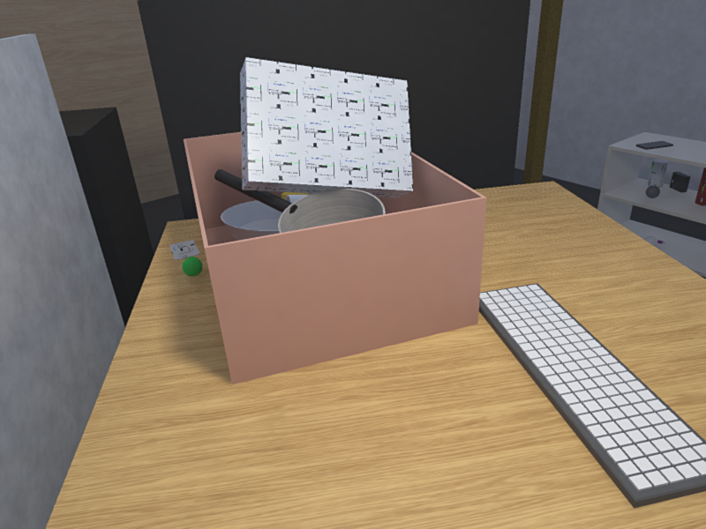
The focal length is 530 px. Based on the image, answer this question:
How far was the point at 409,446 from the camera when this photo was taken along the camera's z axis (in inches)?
25.36

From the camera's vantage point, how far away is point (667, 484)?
562 millimetres

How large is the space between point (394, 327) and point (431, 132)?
952mm

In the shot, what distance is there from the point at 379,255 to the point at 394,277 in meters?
0.05

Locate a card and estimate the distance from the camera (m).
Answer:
[184,249], 1.174 m

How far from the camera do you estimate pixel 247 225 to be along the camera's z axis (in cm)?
120.6

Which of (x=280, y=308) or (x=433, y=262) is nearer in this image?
(x=280, y=308)

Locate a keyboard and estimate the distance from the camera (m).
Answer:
(599, 398), 0.678 m

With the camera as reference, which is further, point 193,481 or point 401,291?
point 401,291

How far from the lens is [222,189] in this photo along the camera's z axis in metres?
1.24

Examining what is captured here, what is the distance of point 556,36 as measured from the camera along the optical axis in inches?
87.90

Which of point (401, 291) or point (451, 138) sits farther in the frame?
point (451, 138)

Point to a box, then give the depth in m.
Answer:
[323,130], 0.884 m

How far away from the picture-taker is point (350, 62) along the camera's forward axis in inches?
58.09

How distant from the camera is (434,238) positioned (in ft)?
2.51

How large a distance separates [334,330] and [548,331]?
32.9cm

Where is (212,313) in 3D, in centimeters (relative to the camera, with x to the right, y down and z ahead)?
(-25.0, 8.7, 93.6)

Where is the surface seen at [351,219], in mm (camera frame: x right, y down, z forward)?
(-2, -80, 925)

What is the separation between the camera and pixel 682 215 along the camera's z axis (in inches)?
86.40

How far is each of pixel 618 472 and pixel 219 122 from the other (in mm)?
1298
